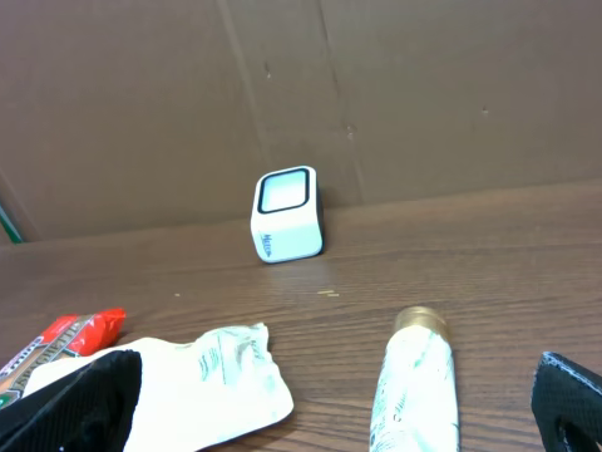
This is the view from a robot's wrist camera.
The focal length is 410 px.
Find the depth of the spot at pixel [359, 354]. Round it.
14 in.

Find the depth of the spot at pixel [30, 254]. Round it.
35 in.

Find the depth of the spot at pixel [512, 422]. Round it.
10 in.

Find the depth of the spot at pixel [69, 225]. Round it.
37 in.

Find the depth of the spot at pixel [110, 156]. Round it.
31 in.

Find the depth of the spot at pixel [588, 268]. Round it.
15 in.

